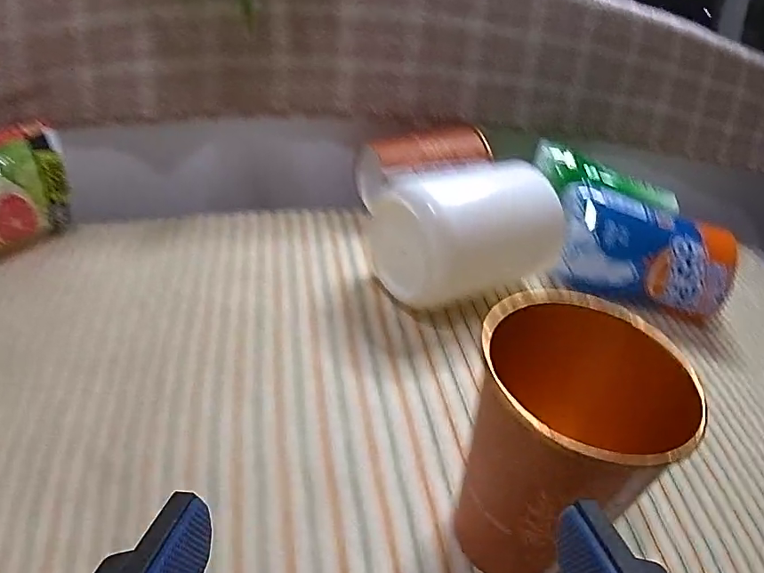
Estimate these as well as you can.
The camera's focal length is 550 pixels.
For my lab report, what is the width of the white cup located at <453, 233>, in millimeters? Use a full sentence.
The physical width of the white cup located at <453, 233> comes out to 70 millimeters.
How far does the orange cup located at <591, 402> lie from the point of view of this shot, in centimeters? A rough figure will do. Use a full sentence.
The orange cup located at <591, 402> lies at roughly 19 centimeters from the camera.
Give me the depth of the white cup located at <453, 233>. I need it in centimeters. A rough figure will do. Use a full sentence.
The z-distance from the camera to the white cup located at <453, 233> is 26 centimeters.
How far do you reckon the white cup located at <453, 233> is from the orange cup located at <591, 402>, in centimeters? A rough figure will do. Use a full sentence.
distance from the white cup located at <453, 233> to the orange cup located at <591, 402> is roughly 11 centimeters
